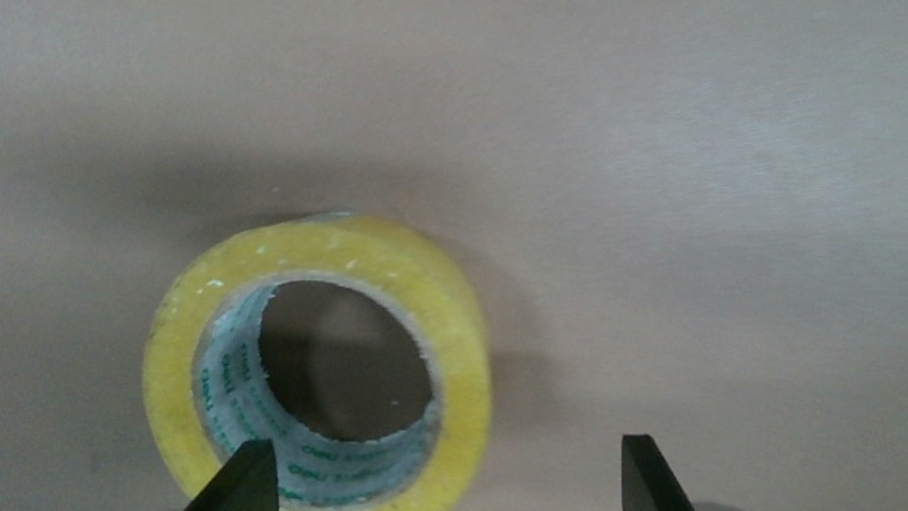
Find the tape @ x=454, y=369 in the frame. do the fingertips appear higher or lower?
lower
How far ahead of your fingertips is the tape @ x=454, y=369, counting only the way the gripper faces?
about 18 millimetres
